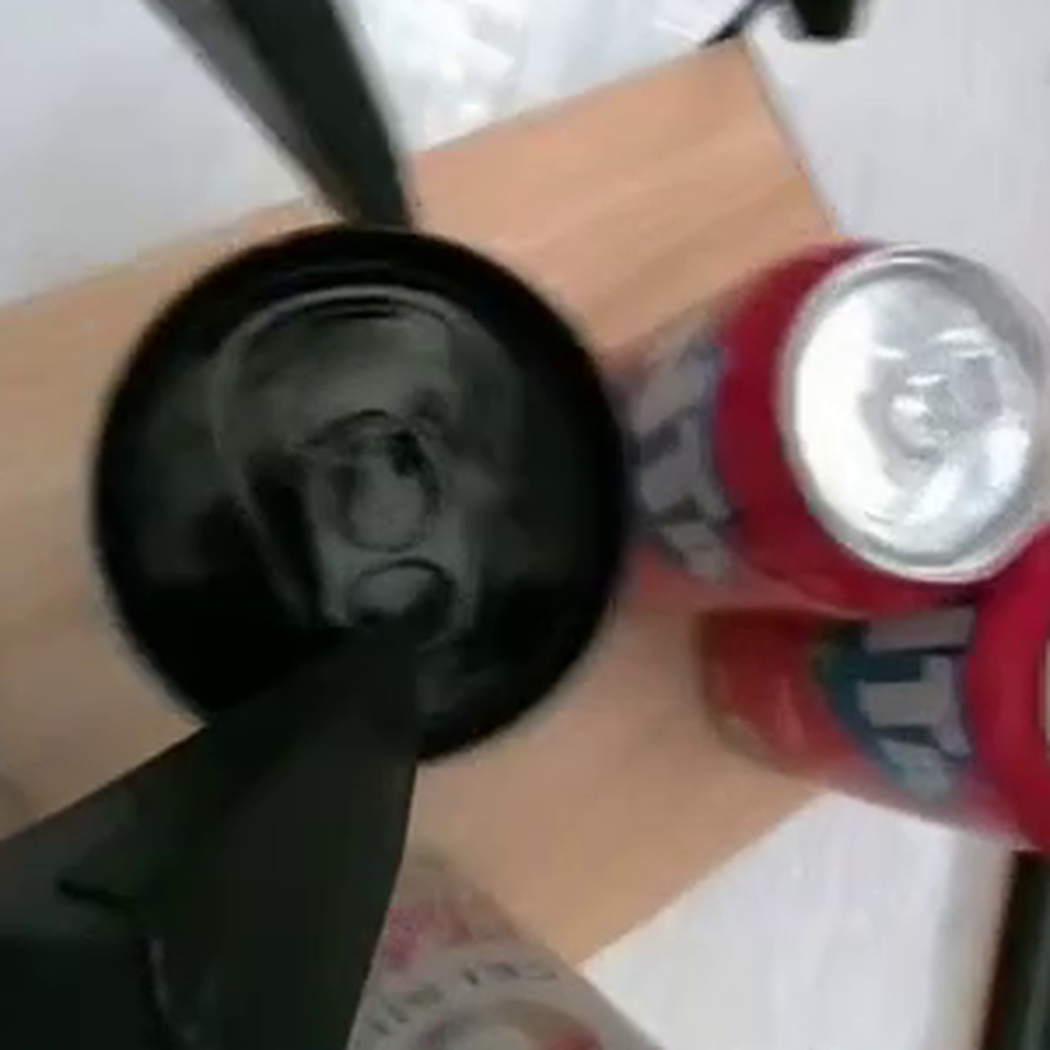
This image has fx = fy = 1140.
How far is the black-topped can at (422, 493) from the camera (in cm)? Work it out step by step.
True size ≈ 5.3 cm
Edges: (99, 442), (624, 526)
Size in pixels = sqrt((624 - 99)^2 + (526 - 442)^2) = 532 px
Depth = focal length * true size / size in pixels = 1140 * 5.3 / 532 = 11.4 cm
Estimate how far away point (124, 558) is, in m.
0.11
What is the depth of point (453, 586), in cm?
11.8
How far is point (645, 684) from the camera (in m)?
0.29
